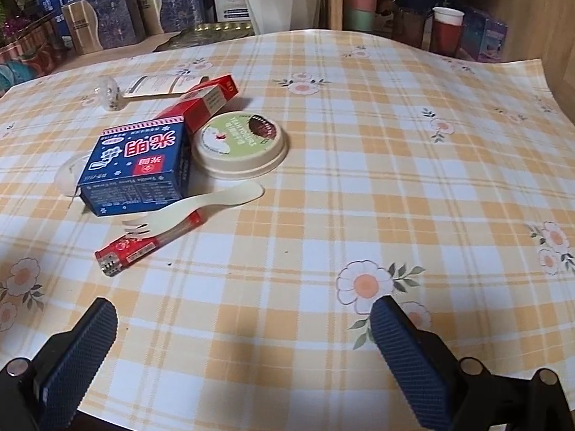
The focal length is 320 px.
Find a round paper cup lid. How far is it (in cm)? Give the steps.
Position in the image: (242, 146)
Edges: (192, 146), (288, 146)
Size in the image = 288 - 192 = 96 px
Real size ≈ 8.5 cm
Distance from the camera = focal length * real size / size in the image = 320 * 8.5 / 96 = 28.3 cm
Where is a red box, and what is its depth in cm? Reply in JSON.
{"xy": [201, 102], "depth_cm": 29.0}
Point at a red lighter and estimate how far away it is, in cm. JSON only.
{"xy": [129, 251], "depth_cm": 21.2}
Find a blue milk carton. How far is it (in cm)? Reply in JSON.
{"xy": [139, 169], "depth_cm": 22.4}
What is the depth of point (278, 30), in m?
0.518
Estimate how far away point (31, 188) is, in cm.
29.2
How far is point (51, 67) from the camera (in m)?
0.693
